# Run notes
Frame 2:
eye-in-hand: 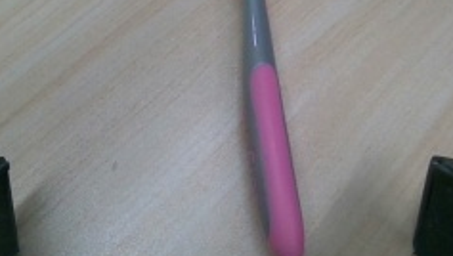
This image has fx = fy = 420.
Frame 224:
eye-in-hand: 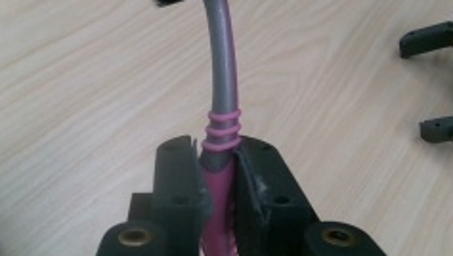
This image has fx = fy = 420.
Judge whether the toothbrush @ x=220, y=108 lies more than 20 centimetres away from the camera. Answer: No
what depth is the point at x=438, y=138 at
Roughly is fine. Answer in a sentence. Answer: The estimated depth of the point at x=438, y=138 from the camera is 33 centimetres.
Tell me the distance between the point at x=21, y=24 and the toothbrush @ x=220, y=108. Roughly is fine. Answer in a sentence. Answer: Measured in 3D, the distance from the point at x=21, y=24 to the toothbrush @ x=220, y=108 is 23 centimetres.
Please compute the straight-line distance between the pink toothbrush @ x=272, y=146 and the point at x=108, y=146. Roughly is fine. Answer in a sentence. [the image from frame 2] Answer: Measured point to point, the pink toothbrush @ x=272, y=146 and the point at x=108, y=146 are 4 centimetres apart.
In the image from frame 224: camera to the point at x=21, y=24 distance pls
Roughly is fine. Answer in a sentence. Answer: The point at x=21, y=24 appears at a camera distance of 27 centimetres.
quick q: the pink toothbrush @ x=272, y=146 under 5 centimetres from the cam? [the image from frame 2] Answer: No
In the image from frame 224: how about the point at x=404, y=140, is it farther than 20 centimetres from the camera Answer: Yes
